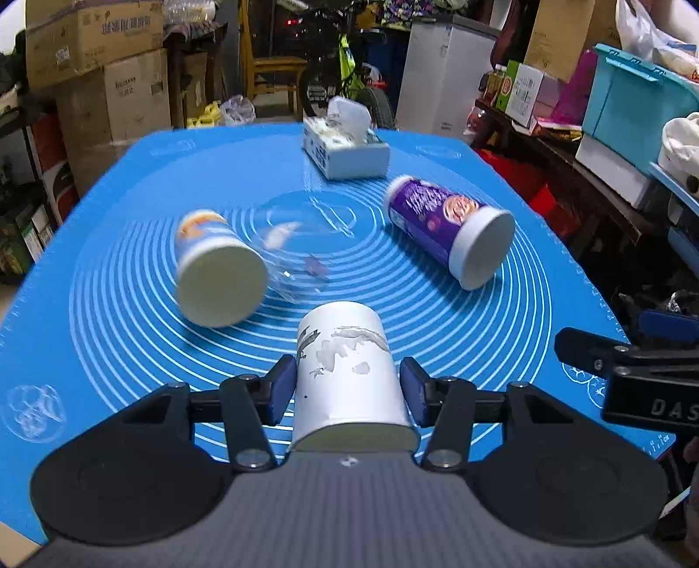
- blue mat visible?
= yep
- Could you estimate how far the point at column 351, row 251 is from the camera? Use cm.
= 31.4
- Where in the image can you see a white cup? It may not be in the frame, in which case answer "not visible".
= column 350, row 380
- Does the photo show a purple cup?
= yep
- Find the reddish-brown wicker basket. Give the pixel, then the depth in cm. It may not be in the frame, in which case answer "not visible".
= not visible
- Estimate how far the point at column 562, row 472 lies from the tissue box at column 345, row 146 in the physical scene. Use cm. It may not be in the frame, in which case answer "not visible".
= 40.3
